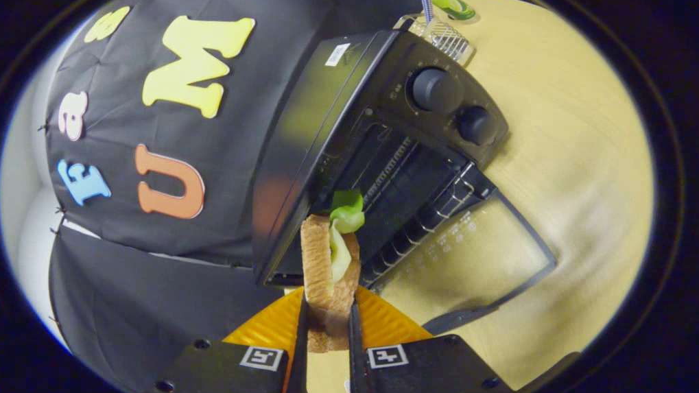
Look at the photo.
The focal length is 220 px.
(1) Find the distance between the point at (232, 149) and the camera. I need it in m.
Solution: Approximately 0.590 meters.
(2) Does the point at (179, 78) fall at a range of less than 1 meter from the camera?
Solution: Yes.
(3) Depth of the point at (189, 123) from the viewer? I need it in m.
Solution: Approximately 0.514 meters.
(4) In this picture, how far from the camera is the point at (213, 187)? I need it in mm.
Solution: Approximately 648 millimeters.
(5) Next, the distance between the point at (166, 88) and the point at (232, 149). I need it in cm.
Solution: Approximately 34.0 centimeters.
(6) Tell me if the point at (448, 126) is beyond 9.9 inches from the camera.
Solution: No.
